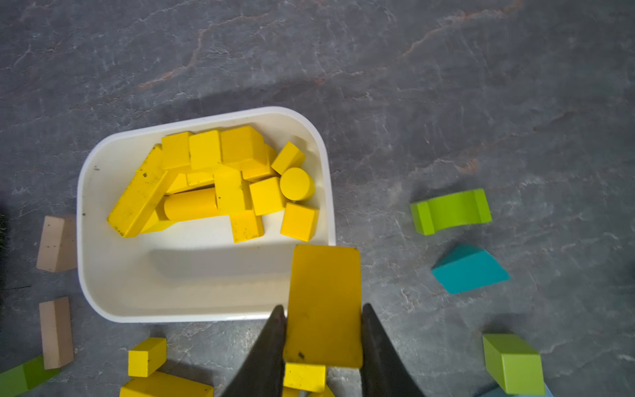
The flat yellow block width?
A) 2.4 in
B) 1.1 in
C) 0.5 in
B) 1.1 in
Guess how far the flat yellow block is from the lens.
A) 6.6 in
B) 3.6 in
B) 3.6 in
